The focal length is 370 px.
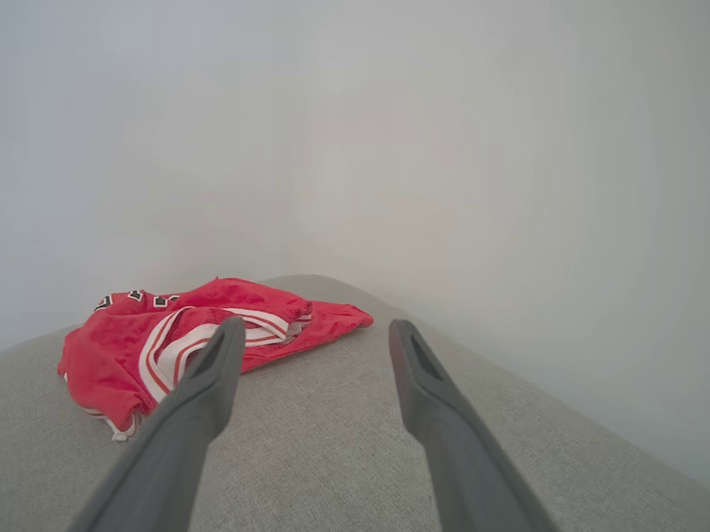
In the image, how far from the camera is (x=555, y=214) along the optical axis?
1.494 feet

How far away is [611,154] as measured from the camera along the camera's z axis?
405 millimetres

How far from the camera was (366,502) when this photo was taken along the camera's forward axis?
243 mm

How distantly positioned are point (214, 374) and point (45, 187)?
2.825ft

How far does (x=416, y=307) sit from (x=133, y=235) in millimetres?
648

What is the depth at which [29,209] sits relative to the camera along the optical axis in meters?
0.667

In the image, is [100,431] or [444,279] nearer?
[100,431]

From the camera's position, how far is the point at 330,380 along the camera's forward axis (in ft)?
1.147

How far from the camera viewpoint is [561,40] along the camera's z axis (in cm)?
41.1

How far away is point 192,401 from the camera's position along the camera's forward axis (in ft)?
0.247

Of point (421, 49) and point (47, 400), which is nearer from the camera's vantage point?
point (47, 400)

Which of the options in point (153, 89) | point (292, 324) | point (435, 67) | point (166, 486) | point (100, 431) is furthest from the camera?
point (153, 89)

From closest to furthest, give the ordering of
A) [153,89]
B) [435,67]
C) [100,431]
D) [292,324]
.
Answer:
[100,431] < [292,324] < [435,67] < [153,89]

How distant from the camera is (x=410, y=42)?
542 mm

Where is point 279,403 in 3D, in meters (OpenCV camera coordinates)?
(-0.066, 0.121, 0.314)

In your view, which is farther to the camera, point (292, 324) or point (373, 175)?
point (373, 175)

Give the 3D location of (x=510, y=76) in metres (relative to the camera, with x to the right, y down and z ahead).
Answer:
(0.184, -0.226, 0.455)

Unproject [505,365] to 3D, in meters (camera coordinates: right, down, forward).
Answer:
(0.207, 0.139, 0.535)

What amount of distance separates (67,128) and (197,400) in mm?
848

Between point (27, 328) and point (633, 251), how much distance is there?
1100mm

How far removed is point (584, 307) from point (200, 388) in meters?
0.480

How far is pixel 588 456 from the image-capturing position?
1.036 feet

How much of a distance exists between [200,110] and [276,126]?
17.1 centimetres
